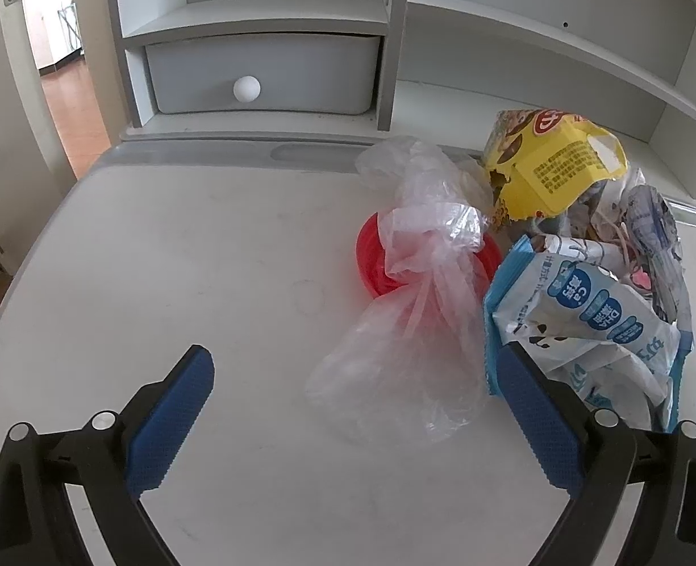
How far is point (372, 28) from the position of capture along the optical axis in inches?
10.86

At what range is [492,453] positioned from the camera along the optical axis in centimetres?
19.3

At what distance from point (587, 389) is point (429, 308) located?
0.396 feet

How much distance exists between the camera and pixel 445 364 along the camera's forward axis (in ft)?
0.71

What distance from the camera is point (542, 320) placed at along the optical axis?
180mm

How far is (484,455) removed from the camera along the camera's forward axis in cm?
19.3

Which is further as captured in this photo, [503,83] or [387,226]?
[503,83]

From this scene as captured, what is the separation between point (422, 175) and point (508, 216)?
7.6 cm

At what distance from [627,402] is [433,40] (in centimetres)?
46.9

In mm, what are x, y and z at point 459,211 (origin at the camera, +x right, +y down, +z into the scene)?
(66, -41, 196)

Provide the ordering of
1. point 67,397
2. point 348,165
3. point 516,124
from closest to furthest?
point 67,397
point 516,124
point 348,165

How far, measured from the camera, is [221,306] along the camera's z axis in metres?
0.25

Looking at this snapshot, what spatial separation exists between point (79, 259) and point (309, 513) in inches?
11.58

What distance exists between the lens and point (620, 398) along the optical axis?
0.527 feet

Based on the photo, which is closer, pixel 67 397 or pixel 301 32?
pixel 67 397

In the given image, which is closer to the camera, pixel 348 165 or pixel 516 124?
pixel 516 124

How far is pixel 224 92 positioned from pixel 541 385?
42.6 cm

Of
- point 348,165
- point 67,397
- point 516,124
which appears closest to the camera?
point 67,397

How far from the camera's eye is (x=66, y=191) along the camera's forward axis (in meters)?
0.51

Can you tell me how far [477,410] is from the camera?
208 millimetres

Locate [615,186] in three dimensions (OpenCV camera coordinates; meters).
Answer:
(0.249, -0.083, 0.244)

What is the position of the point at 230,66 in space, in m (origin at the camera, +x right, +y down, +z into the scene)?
(-0.136, -0.243, 0.325)

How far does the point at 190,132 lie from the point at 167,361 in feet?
0.93
